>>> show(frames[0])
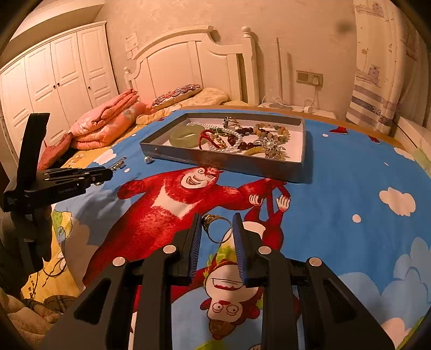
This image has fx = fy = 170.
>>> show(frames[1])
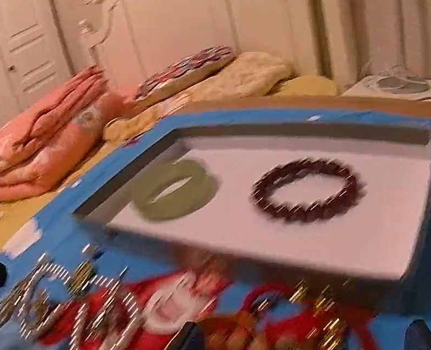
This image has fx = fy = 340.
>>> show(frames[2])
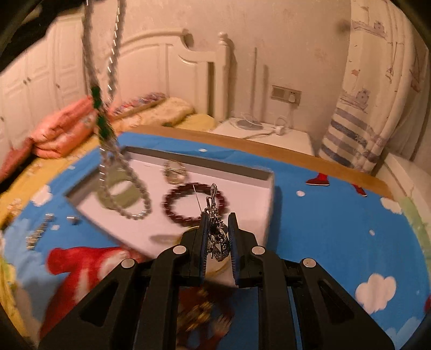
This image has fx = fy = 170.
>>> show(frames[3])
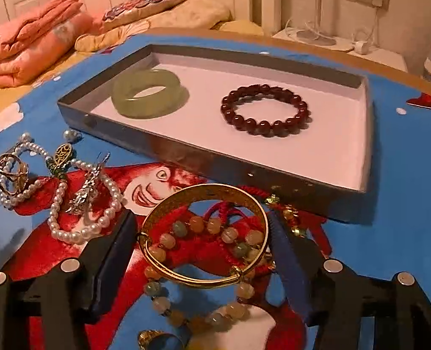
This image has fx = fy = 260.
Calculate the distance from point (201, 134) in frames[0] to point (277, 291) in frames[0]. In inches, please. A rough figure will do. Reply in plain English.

distance from point (201, 134) in frames[0] to point (277, 291) in frames[0] is roughly 11 in

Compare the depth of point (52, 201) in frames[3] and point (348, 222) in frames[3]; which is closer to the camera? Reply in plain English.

Between point (52, 201) in frames[3] and point (348, 222) in frames[3], the one closer to the camera is point (348, 222) in frames[3].

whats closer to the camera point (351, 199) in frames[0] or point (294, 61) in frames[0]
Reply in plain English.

Of point (351, 199) in frames[0] and point (294, 61) in frames[0], nearest the camera position is point (351, 199) in frames[0].

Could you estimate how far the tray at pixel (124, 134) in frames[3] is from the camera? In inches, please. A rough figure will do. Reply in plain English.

From the lens, the tray at pixel (124, 134) in frames[3] is about 8 in away.

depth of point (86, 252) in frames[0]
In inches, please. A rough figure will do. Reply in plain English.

The estimated depth of point (86, 252) in frames[0] from the camera is 6 in.

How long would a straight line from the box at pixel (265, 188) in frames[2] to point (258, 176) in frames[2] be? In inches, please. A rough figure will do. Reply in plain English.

Between the box at pixel (265, 188) in frames[2] and point (258, 176) in frames[2], the distance is 1 in.

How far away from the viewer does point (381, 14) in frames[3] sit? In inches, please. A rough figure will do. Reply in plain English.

The photo places point (381, 14) in frames[3] at a depth of 27 in.

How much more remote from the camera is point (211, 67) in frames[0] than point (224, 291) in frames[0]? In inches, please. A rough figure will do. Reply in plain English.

Point (211, 67) in frames[0] is more remote from the camera than point (224, 291) in frames[0] by 36 in.

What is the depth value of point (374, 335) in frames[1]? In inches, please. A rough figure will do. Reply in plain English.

In camera coordinates, point (374, 335) in frames[1] has a depth of 6 in.

